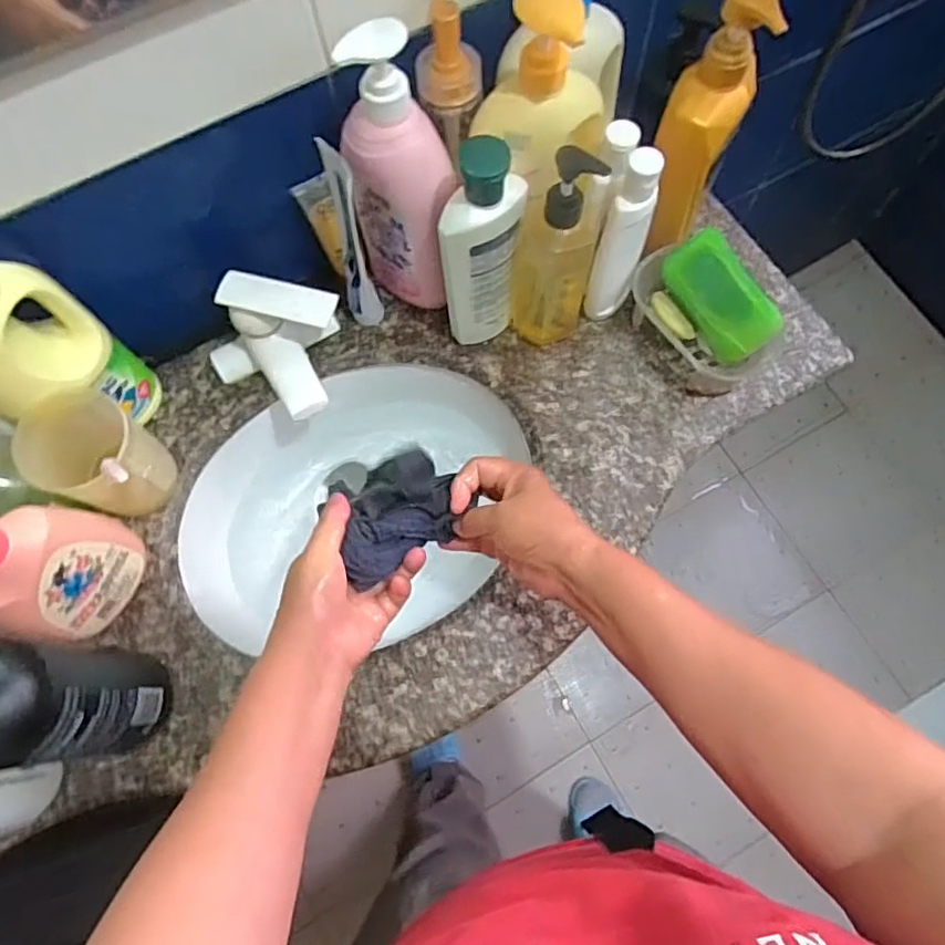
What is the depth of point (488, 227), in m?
0.54
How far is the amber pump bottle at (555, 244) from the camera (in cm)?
56.7
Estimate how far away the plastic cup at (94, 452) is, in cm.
56.9
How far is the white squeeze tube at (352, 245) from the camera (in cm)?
59.6
